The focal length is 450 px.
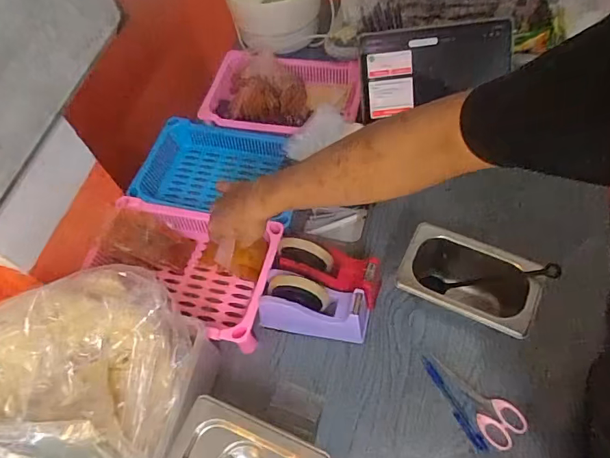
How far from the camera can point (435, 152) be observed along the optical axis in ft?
1.496

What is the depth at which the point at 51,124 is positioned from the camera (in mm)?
608

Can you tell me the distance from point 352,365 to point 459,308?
0.591ft

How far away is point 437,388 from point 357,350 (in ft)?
0.404

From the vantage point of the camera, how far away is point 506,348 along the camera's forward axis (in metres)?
0.640

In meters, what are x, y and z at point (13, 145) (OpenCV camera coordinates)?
(-0.363, -0.104, 0.555)

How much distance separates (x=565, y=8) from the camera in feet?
2.649

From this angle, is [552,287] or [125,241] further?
[125,241]

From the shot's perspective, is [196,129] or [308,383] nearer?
[308,383]

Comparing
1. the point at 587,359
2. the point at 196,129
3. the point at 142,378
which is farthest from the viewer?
the point at 196,129

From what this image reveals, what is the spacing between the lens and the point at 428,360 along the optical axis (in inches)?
25.58

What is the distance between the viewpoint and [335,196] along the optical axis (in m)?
0.524

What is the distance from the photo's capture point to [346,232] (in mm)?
737

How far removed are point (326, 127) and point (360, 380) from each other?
1.291 feet

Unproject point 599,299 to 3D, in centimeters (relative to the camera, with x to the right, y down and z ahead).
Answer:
(40.8, 9.8, 61.7)

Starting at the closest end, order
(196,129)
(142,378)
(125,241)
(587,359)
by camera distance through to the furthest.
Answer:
(142,378)
(587,359)
(125,241)
(196,129)

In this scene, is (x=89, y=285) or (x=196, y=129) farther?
(x=196, y=129)

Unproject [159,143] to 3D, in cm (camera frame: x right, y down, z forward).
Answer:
(-27.7, -16.3, 84.9)

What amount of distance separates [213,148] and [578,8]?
2.367ft

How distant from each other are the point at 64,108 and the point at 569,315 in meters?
0.769

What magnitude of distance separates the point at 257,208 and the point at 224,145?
0.344 metres

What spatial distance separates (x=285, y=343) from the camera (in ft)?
2.222

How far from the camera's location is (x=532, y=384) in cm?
60.8
